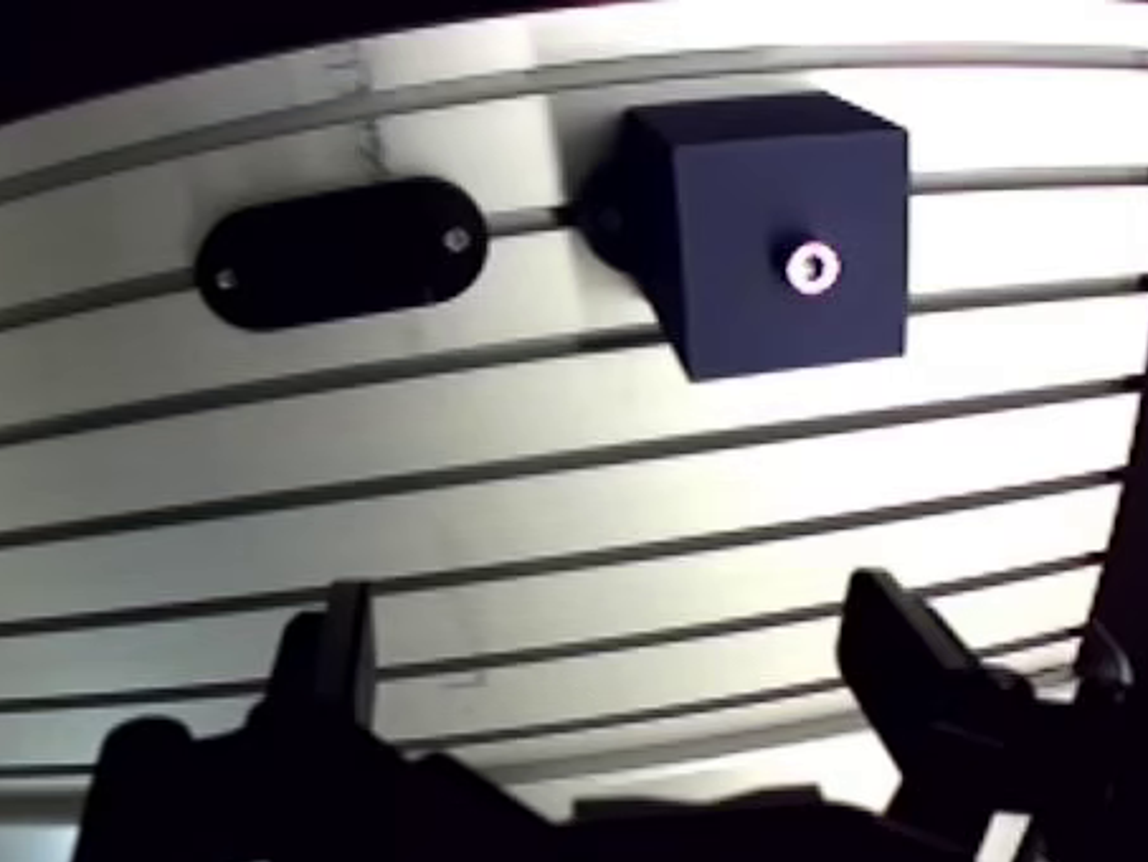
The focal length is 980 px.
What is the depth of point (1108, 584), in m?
1.618
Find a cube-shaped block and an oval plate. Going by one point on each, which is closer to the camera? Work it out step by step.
Cube-shaped block: at (769, 226), depth ≈ 26.4 cm
Oval plate: at (343, 252), depth ≈ 32.8 cm
Depths: 26.4 < 32.8
Answer: cube-shaped block
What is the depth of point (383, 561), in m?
0.412
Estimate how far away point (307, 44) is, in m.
0.301
